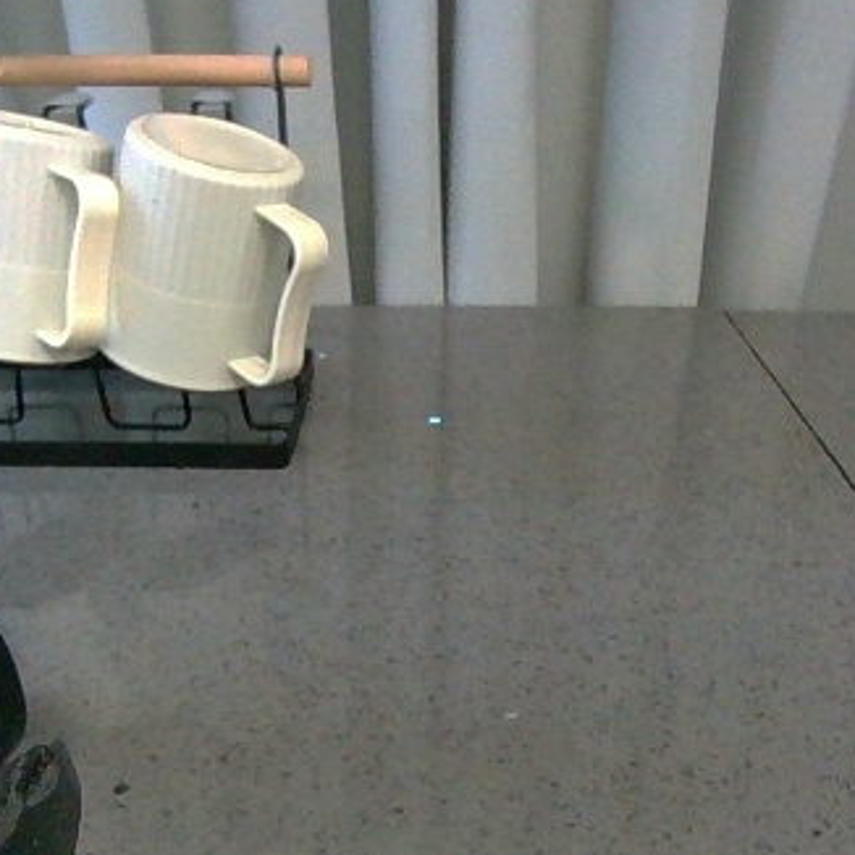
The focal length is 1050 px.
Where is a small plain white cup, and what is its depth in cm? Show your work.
Pixel: (19, 216)
Endpoints: (9, 360), (28, 116)
Size in pixels = sqrt((28 - 9)**2 + (360 - 116)**2) = 245 px
True size ~ 10.4 cm
Depth = focal length * true size / size in pixels = 1050 * 10.4 / 245 = 44.6 cm
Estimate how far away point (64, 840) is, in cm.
9.6
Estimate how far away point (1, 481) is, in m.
0.507
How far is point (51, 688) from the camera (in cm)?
36.5
